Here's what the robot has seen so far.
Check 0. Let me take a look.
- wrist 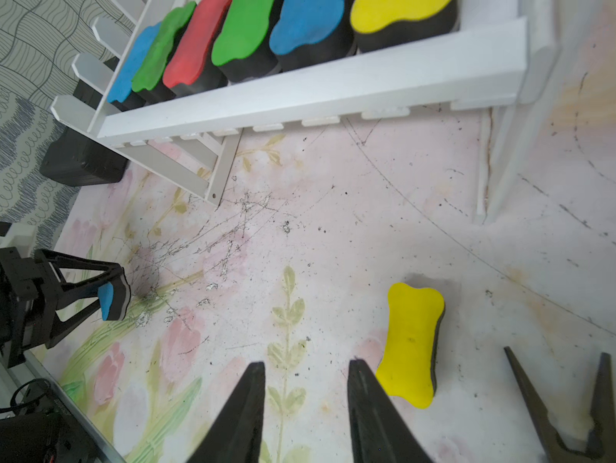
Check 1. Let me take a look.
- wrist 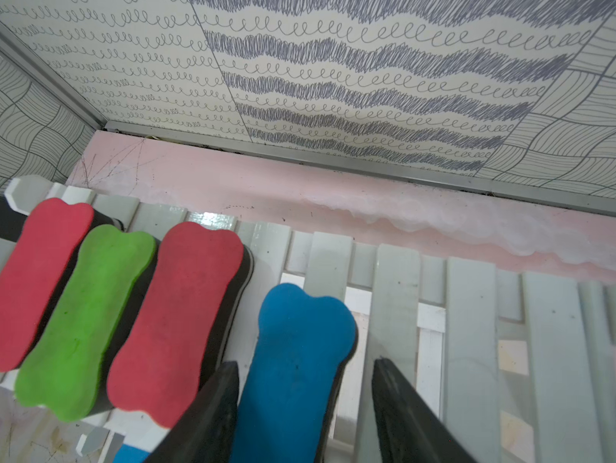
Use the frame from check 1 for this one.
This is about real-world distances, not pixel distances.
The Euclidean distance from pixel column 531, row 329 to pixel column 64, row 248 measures 0.21 metres.
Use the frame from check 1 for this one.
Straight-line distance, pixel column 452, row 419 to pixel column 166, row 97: 0.57 metres.
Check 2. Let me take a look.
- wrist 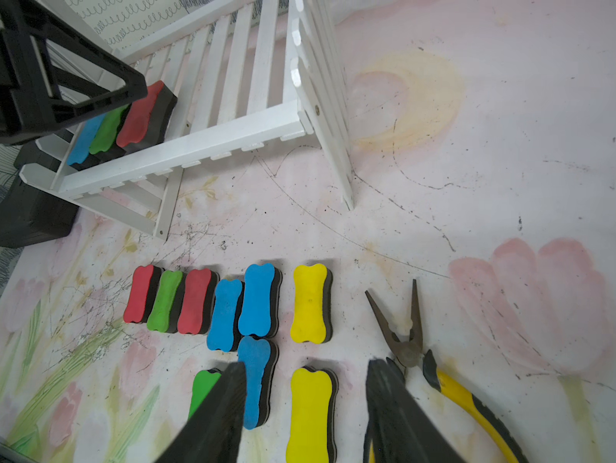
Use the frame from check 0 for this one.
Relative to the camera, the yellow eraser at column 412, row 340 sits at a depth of 0.18 metres.
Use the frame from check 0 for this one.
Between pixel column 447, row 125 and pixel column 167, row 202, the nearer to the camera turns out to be pixel column 447, row 125.
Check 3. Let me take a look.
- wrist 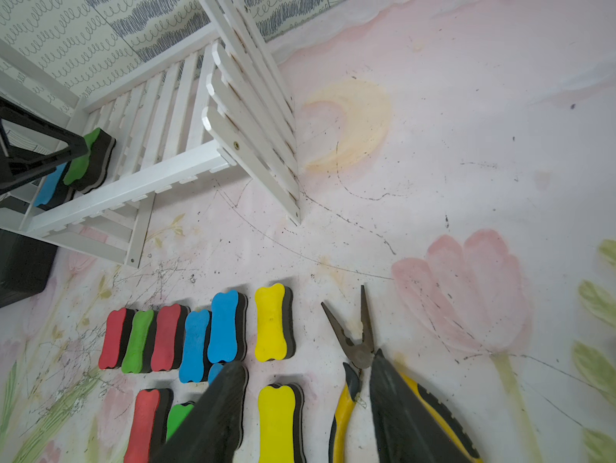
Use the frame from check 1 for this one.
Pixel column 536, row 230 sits 0.39 metres from the camera.
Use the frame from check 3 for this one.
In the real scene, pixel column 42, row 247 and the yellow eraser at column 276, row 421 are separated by 0.58 metres, point to point.
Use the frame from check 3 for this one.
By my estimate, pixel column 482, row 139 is 0.28 metres from the camera.
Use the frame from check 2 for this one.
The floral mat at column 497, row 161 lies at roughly 0.26 metres from the camera.
